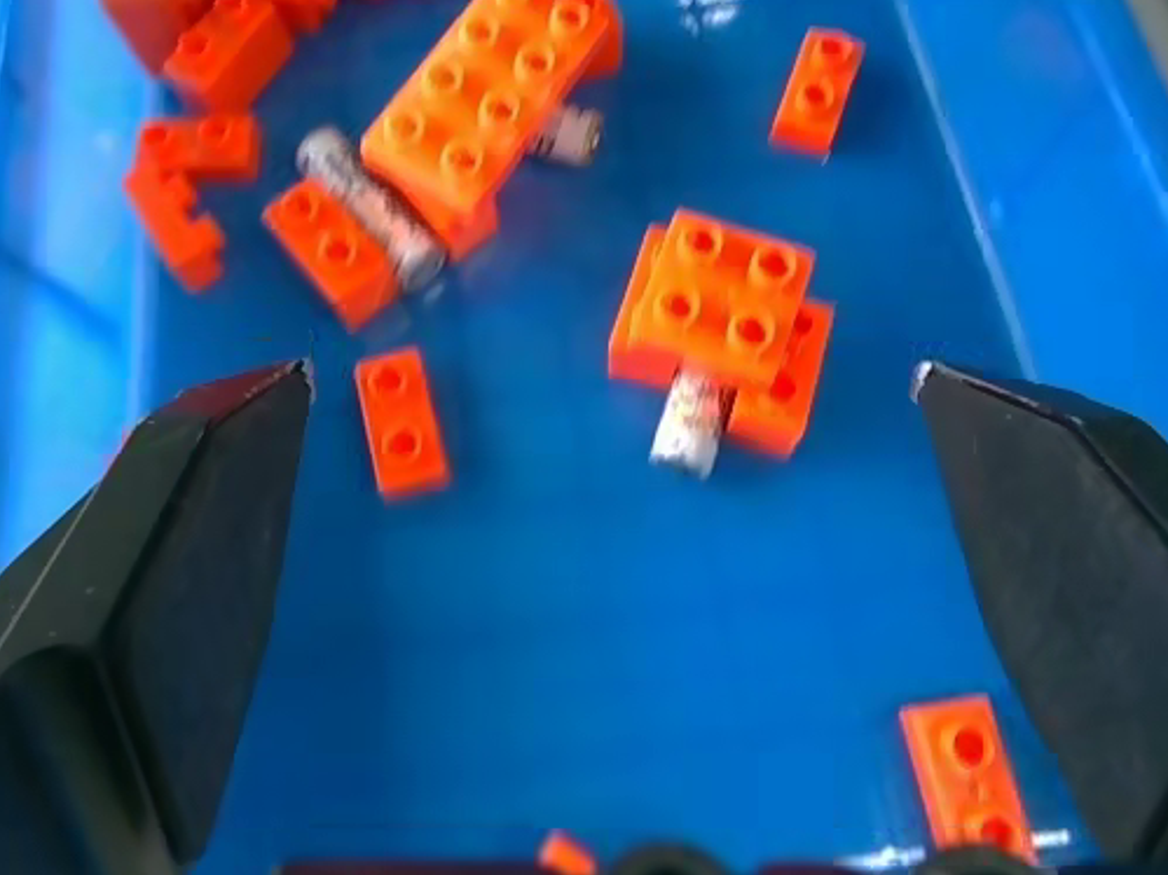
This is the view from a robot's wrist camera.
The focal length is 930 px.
Rotate this image 180 degrees: would the battery at column 328, row 155 then appear lower than the orange brick at column 401, row 422? yes
If this image loads line by line from the top down, which of the larger orange block at column 958, row 752 or the battery at column 328, row 155 appears on screen first? the battery
If the image were flipped left-to-right, on which side of the larger orange block at column 958, row 752 would the battery at column 328, row 155 be, right or left? right
If a scanner bar swept this photo starting at its right side, which would it pass over later, the larger orange block at column 958, row 752 or the battery at column 328, row 155? the battery
To crop the larger orange block at column 958, row 752 out of the photo while keeping the orange brick at column 401, row 422, which edge should you trim from: bottom or top? bottom
